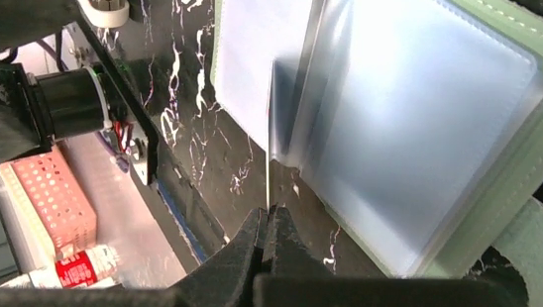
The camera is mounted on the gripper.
The depth of the spot at column 302, row 7 is 150 mm.
Checking the spot at column 64, row 230 against the spot at column 0, row 196, the one with less depth is the spot at column 64, row 230.
The spot at column 159, row 119 has a depth from the camera of 345 mm.
